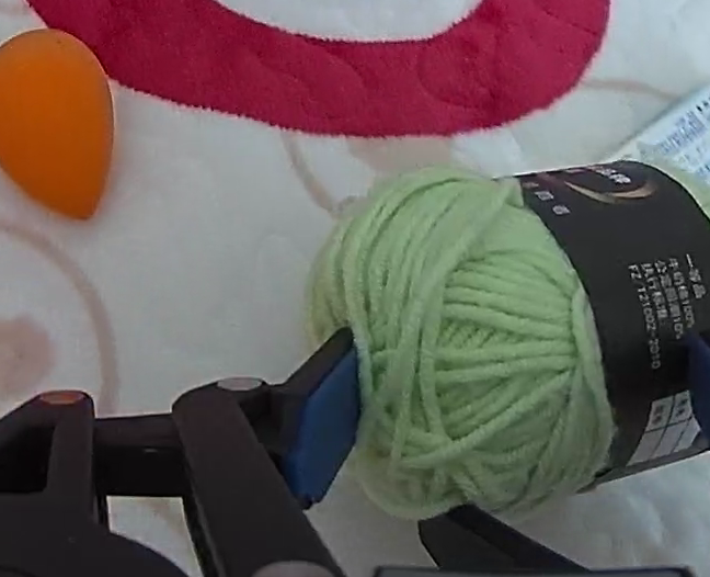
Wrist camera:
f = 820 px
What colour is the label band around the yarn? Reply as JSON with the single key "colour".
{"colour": "black"}

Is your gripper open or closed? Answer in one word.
Open

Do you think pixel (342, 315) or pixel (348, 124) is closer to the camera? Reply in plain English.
I'd say pixel (342, 315).

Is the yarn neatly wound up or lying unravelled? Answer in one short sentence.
The yarn is wound up.

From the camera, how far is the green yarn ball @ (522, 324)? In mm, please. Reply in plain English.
The camera is 137 millimetres from the green yarn ball @ (522, 324).

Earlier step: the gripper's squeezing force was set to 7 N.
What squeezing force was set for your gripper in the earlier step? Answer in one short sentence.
The squeezing force was set to 7 N.

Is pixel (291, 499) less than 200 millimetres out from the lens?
yep

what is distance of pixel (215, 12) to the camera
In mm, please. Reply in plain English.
About 250 millimetres from the camera.

